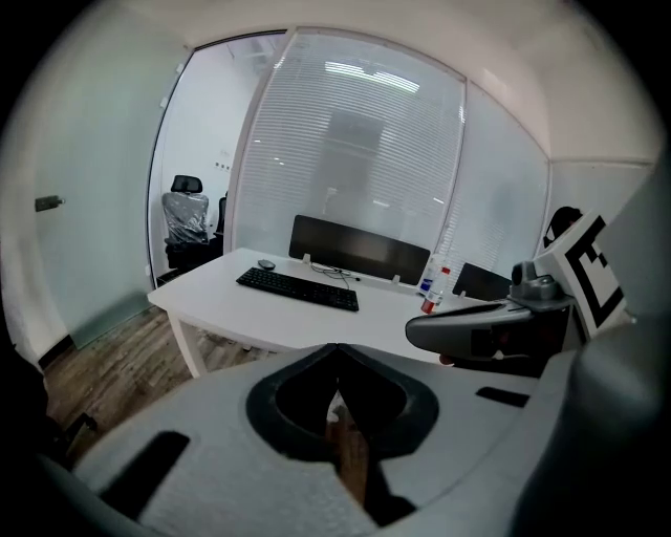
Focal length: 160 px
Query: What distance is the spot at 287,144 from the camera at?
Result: 71.8 centimeters
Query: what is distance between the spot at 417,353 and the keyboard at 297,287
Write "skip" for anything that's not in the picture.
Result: 44.9 centimeters
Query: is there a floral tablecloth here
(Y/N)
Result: N
